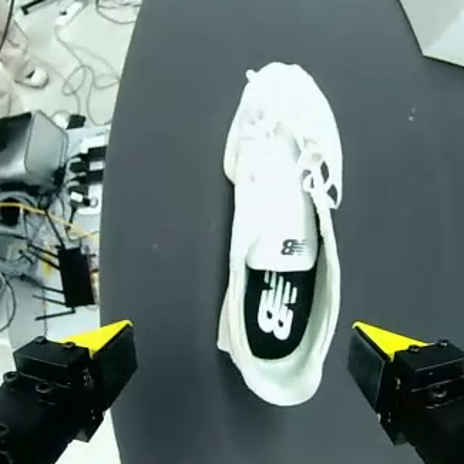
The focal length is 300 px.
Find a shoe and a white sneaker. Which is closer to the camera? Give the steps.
Shoe: pixel (37, 77), depth ≈ 108.8 cm
White sneaker: pixel (281, 157), depth ≈ 21.5 cm
Comparison: 21.5 < 108.8
Closer: white sneaker
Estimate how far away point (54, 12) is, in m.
1.21
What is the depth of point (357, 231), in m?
0.29
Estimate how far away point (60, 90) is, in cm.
112.8
